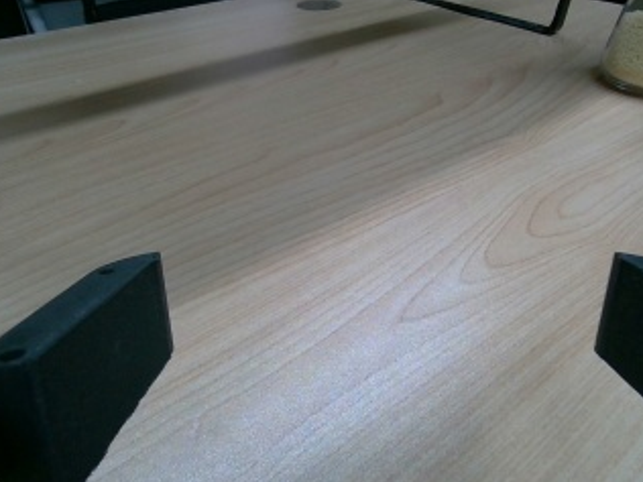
i need the depth for the surface at [228, 222]
In mm, please. Leave out the unit.
145
Which is nearer to us in this shot, the surface at [414, 139] or the surface at [438, 236]?
surface at [438, 236]
distance the surface at [228, 222] and the surface at [414, 139]
In mm, please. Leave out the unit.
88
Which of the surface at [466, 62] and the surface at [237, 133] is at the greater distance from the camera?
surface at [466, 62]
